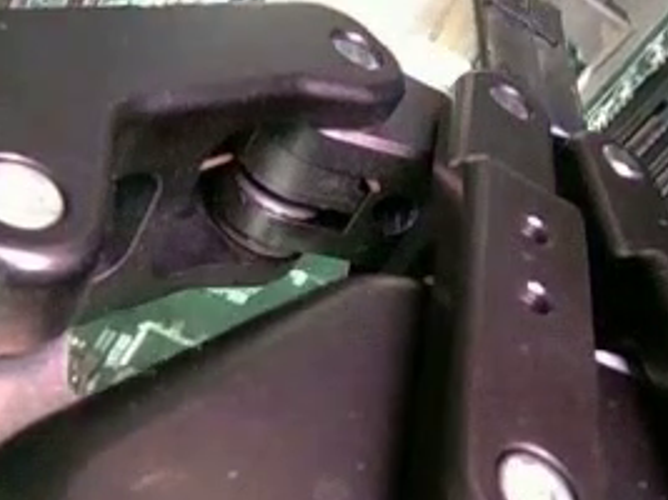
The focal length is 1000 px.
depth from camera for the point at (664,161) 185 millimeters
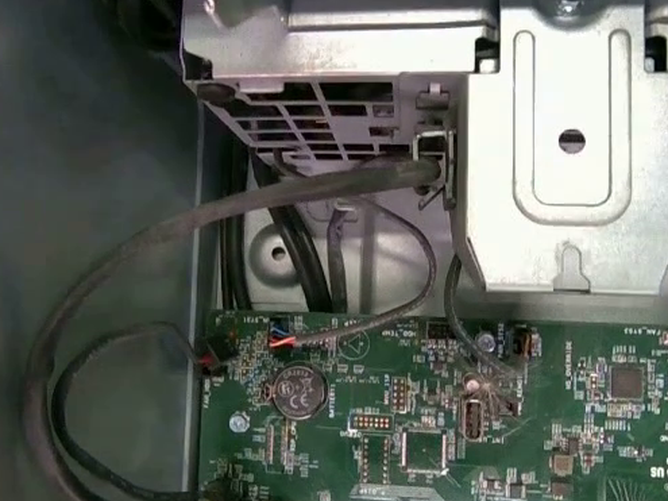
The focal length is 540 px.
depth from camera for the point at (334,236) 228 millimeters
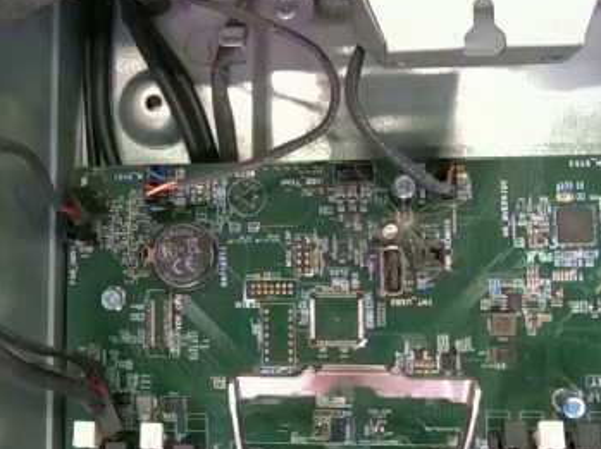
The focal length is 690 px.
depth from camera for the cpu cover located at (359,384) 216 millimeters
